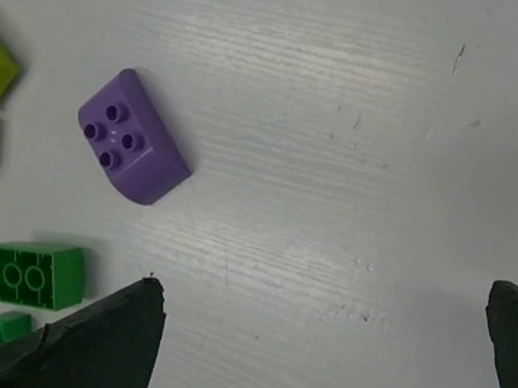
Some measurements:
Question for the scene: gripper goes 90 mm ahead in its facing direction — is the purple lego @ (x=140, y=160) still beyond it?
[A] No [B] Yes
[B]
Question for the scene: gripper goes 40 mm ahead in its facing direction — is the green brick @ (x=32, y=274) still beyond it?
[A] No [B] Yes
[B]
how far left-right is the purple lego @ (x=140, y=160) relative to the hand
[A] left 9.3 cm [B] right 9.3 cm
[A]
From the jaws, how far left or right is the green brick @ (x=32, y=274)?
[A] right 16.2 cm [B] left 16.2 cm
[B]
